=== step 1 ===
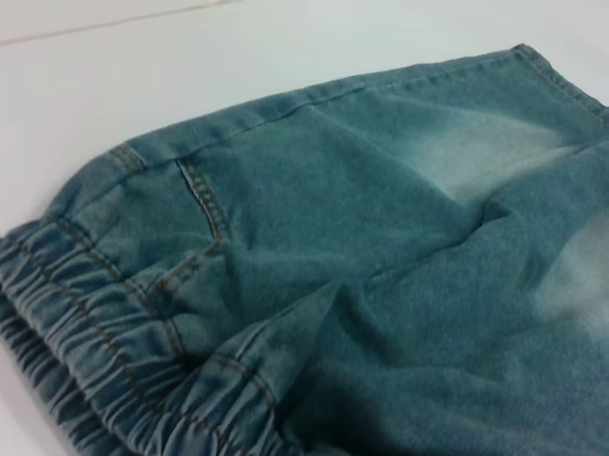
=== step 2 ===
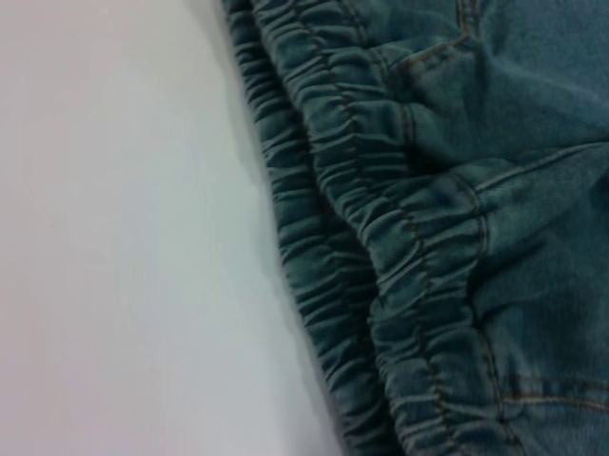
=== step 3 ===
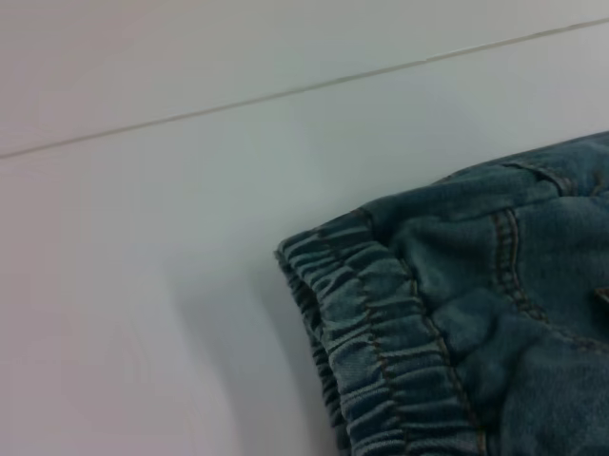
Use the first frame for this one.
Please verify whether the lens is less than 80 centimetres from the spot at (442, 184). yes
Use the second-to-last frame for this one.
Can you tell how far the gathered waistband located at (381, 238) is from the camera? 19.8 centimetres
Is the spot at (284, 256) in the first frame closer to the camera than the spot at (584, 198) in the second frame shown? no
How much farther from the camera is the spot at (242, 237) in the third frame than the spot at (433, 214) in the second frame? 7.0 centimetres
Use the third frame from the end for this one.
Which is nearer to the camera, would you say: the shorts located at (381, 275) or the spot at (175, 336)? the spot at (175, 336)
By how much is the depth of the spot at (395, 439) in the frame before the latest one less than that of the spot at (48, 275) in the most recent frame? 6.1 centimetres
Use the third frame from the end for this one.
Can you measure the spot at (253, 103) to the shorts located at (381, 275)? 14.9 centimetres
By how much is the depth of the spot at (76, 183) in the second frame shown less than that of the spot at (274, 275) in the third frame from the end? 7.4 centimetres
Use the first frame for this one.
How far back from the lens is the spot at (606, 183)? 38.9 centimetres
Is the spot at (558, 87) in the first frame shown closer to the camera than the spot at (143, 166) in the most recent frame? no
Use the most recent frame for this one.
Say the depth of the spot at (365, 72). 34.6 centimetres
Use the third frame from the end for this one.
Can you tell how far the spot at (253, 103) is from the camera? 37.2 centimetres
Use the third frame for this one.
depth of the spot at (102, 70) 33.8 centimetres
